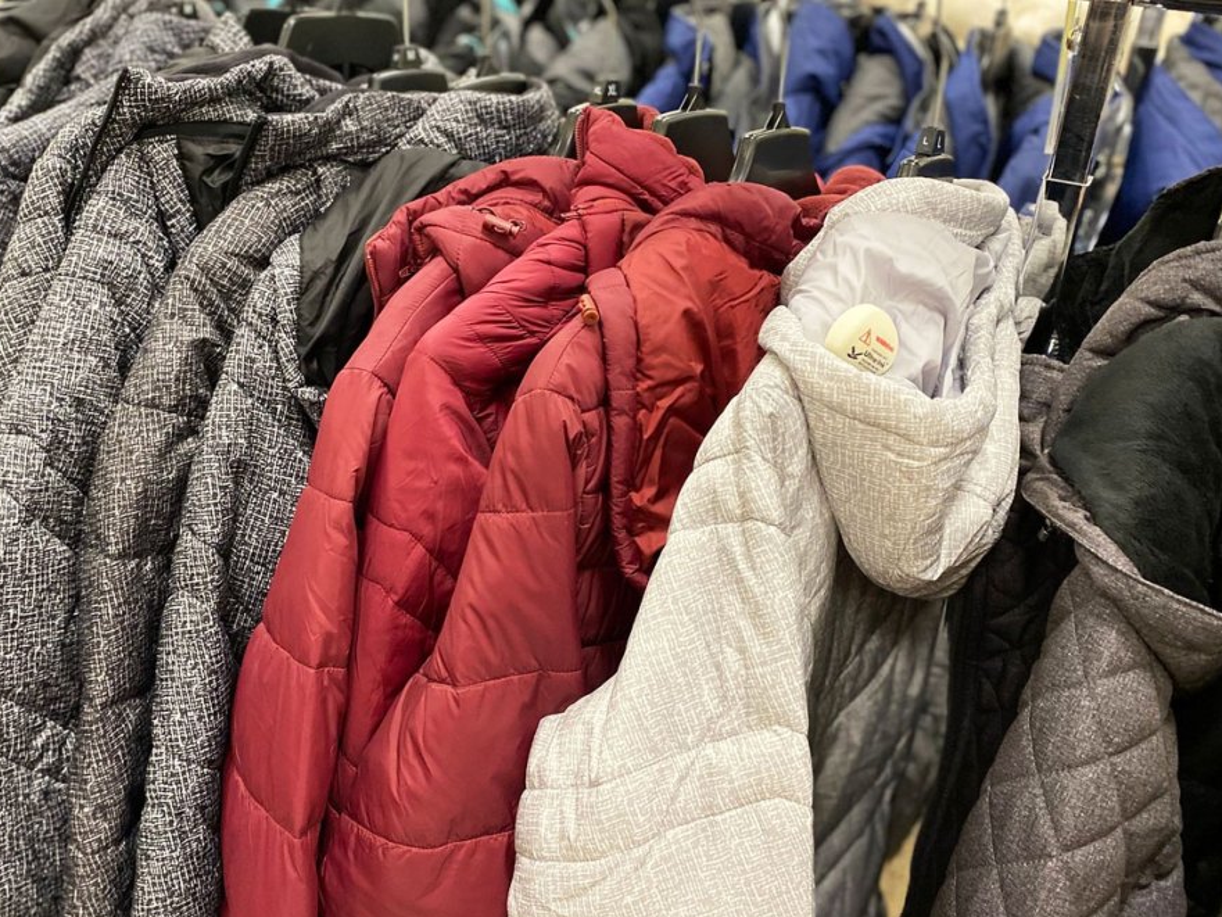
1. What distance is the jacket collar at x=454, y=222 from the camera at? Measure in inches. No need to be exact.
49 inches
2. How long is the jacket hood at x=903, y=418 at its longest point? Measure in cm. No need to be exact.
31 centimetres
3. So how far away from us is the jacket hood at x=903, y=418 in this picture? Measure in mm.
1092 millimetres
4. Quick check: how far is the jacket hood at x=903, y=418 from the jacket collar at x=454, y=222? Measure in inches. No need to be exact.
16 inches
